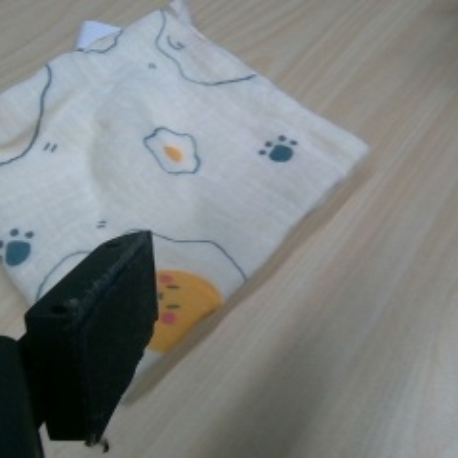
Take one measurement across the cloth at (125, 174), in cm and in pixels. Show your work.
True size ≈ 14.9 cm
Edges: (13, 282), (242, 63)
Size in the image = √((242 - 13)² + (282 - 63)²) = 317 px
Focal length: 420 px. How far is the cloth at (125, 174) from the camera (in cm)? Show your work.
Distance from the camera = focal length × true size / size in the image = 420 × 14.9 / 317 = 19.7 cm
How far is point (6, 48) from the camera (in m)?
0.241
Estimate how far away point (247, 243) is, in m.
0.172
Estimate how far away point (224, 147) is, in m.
0.198
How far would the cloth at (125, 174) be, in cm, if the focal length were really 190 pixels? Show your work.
Distance from the camera = focal length × true size / size in the image = 190 × 14.9 / 317 = 8.9 cm
